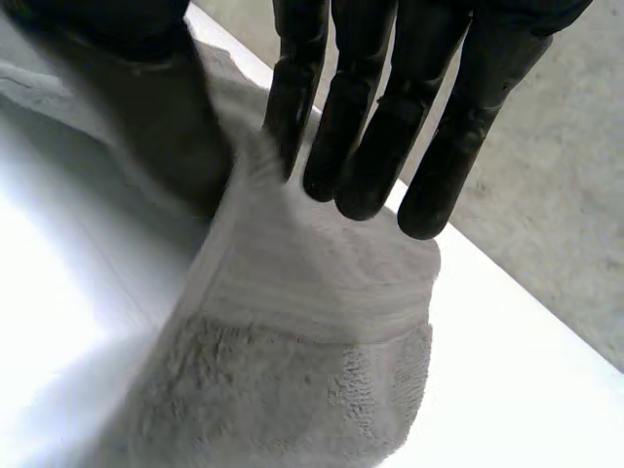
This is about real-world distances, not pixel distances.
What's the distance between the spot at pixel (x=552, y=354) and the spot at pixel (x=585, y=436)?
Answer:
It's about 0.108 meters.
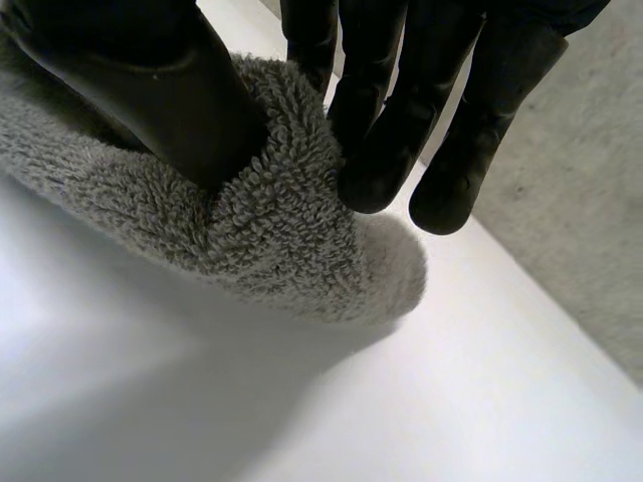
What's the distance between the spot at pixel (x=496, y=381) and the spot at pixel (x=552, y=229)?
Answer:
It's about 0.300 meters.
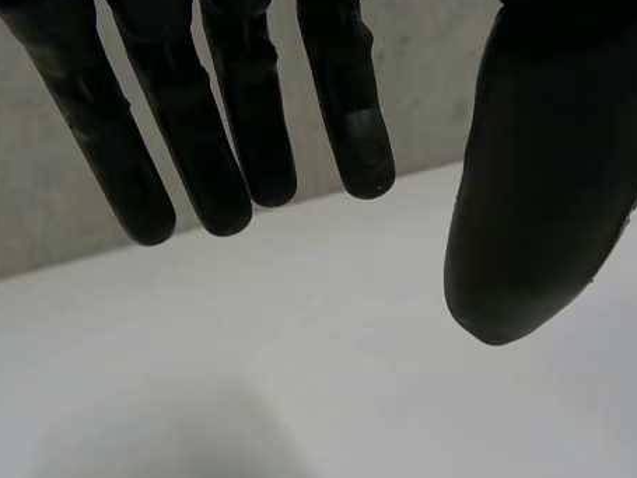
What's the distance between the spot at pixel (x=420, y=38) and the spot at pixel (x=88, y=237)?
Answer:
It's about 0.460 meters.
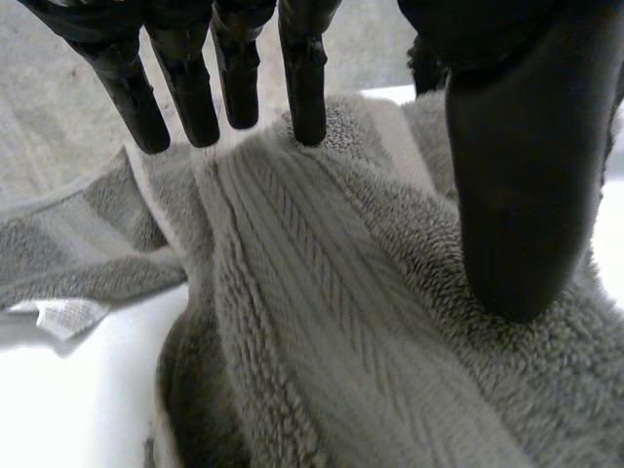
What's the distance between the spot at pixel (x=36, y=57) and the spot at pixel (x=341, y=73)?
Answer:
It's about 0.611 meters.
